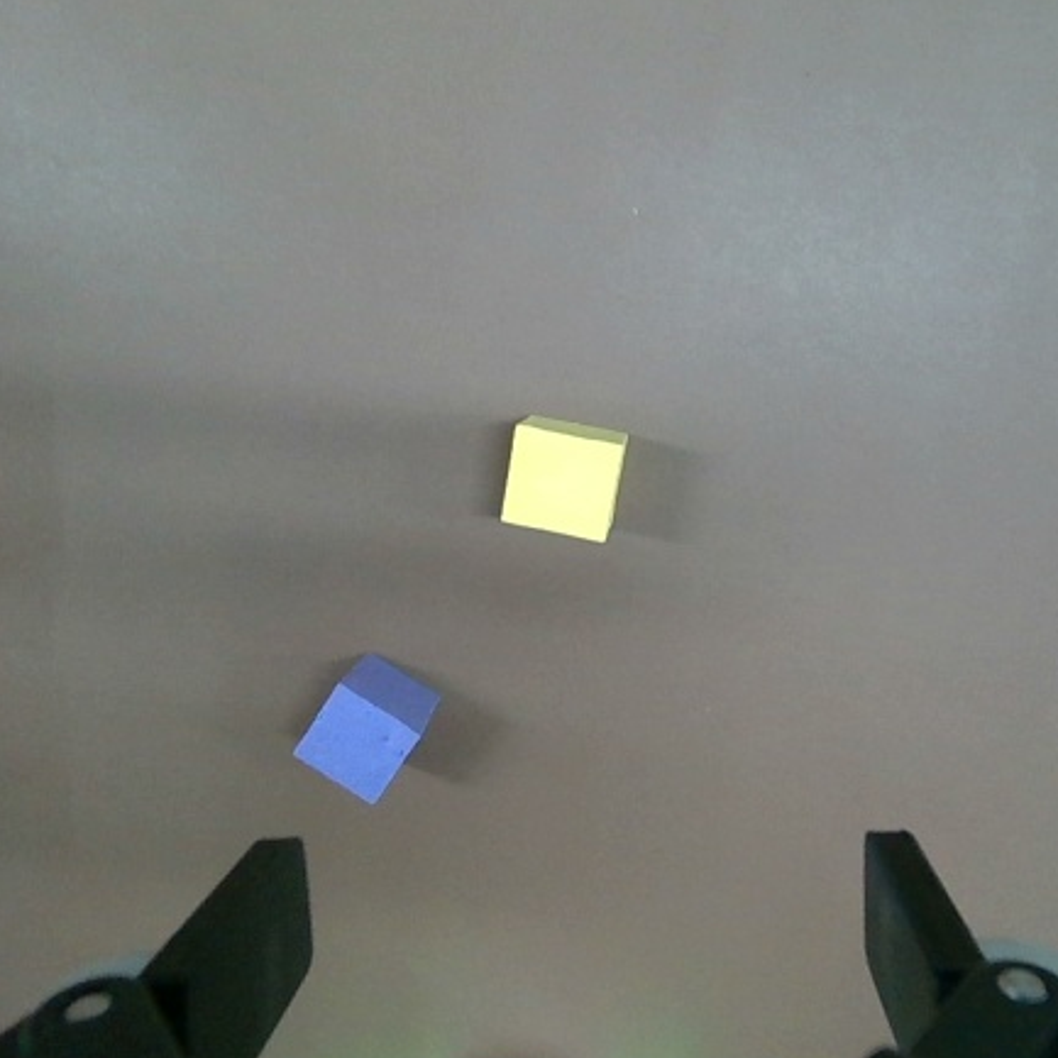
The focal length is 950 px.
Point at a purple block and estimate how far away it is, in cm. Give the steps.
Pixel: (370, 724)
Edge pixels: (333, 781), (404, 672)
Size in the image = √((404 - 333)² + (781 - 672)²) = 130 px
Actual size ≈ 8.0 cm
Depth = focal length × actual size / size in the image = 950 × 8.0 / 130 = 58.5 cm
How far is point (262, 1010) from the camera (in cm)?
13.2
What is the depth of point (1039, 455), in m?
0.601
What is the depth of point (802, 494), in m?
0.610
